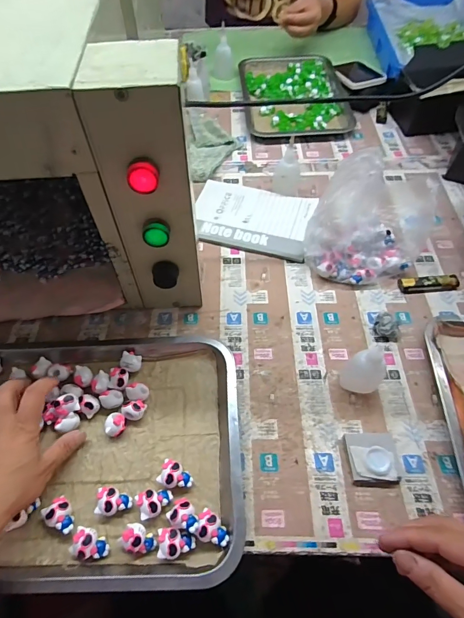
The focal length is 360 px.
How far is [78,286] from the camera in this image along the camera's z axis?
0.507m

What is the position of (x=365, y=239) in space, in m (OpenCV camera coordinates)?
(0.188, -0.095, 0.533)

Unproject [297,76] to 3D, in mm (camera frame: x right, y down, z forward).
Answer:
(137, -487, 814)

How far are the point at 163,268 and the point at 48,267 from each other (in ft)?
0.660

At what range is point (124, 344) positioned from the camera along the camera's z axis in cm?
46.6

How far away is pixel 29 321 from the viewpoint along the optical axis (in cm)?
48.4

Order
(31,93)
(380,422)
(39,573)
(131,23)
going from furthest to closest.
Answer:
(131,23), (380,422), (39,573), (31,93)

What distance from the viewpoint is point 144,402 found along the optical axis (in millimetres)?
415

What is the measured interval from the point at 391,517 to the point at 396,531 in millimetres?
76

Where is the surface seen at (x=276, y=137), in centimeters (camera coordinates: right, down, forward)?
(8.4, -32.5, 72.8)

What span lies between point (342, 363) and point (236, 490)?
0.205 metres

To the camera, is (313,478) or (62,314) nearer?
(313,478)

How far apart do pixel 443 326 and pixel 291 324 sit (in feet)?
0.612

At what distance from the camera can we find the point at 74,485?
36.2 cm

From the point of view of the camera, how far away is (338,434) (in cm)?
40.3

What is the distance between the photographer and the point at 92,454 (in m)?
0.381

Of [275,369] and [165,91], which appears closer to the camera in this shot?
[165,91]

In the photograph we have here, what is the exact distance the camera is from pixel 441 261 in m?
0.560

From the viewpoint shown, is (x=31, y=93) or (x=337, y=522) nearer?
(x=31, y=93)

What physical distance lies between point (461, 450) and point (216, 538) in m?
0.264

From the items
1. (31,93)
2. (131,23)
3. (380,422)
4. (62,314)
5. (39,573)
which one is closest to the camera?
(31,93)

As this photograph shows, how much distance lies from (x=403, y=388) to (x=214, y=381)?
8.93 inches

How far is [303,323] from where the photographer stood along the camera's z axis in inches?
19.43
